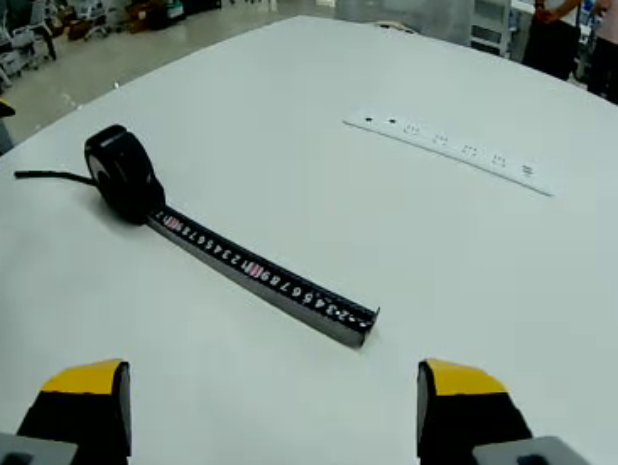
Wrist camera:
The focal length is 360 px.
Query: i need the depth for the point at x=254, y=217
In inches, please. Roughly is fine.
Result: 13
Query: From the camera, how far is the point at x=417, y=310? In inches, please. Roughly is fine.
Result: 11
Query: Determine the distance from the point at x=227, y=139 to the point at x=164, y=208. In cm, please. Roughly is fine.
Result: 15
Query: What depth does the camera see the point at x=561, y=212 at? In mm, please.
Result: 354
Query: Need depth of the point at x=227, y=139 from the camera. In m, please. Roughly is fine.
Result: 0.44
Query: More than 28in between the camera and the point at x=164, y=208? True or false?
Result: false
